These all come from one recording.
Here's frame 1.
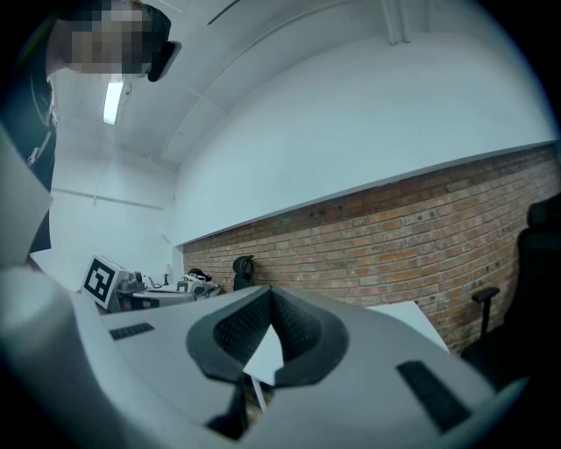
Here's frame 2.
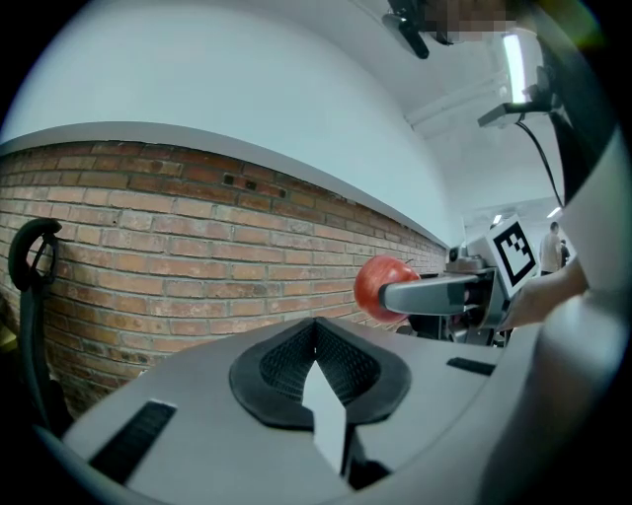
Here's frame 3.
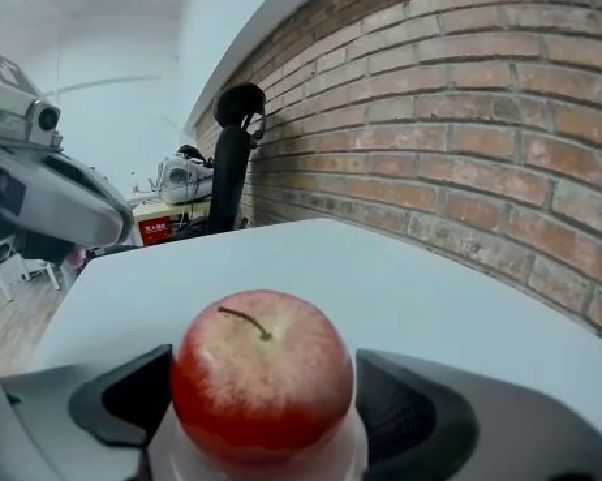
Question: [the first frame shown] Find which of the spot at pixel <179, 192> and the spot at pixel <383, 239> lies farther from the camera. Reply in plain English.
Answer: Looking at the spot at pixel <179, 192> and the spot at pixel <383, 239>, the one further back is the spot at pixel <179, 192>.

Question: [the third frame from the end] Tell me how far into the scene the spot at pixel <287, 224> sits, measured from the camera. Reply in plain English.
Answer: From the lens, the spot at pixel <287, 224> is about 0.983 m away.

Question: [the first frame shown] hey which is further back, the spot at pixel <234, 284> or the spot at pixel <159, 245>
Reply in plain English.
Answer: Of the spot at pixel <234, 284> and the spot at pixel <159, 245>, the more distant from the viewpoint is the spot at pixel <159, 245>.

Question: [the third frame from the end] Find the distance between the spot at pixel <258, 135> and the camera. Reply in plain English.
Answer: The spot at pixel <258, 135> has a depth from the camera of 1.064 m.

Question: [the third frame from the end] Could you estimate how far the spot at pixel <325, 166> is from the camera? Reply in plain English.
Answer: Along the camera's viewing axis, the spot at pixel <325, 166> is 0.721 m out.

